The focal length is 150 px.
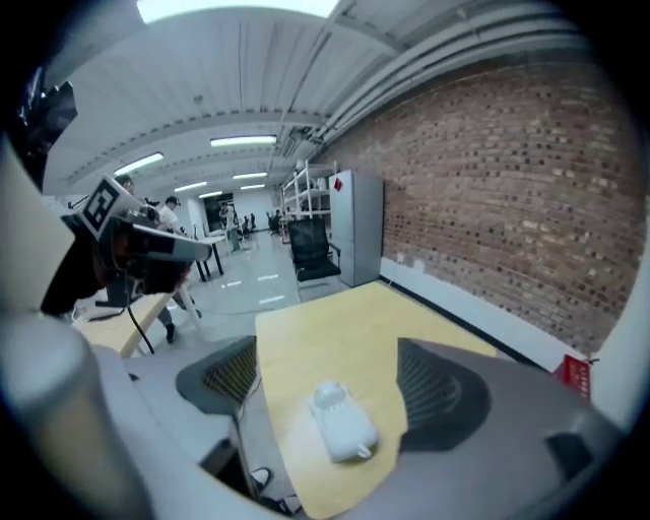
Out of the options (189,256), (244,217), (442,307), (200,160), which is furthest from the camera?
(244,217)

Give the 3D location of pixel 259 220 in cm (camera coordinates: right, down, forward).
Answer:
(-249.5, -155.1, 531.0)

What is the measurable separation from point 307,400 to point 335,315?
31.2cm

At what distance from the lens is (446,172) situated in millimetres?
1090

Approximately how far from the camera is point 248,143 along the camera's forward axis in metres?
2.797

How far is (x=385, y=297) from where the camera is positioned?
2.105 ft

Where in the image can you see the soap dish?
(341, 420)

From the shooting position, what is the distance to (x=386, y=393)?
0.875ft

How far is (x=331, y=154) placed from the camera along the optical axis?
278.4cm

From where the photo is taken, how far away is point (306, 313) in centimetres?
57.0

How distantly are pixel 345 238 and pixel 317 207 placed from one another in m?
2.384

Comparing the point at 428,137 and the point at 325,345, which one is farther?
the point at 428,137

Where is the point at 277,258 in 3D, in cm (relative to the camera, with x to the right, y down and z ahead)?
(-115.7, -9.9, 351.8)

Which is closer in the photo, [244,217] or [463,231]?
[463,231]

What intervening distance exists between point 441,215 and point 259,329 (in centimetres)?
171.0

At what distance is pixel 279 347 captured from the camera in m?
0.418

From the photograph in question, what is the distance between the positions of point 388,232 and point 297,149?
9.934 ft

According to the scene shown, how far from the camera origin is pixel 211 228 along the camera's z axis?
4.985 m
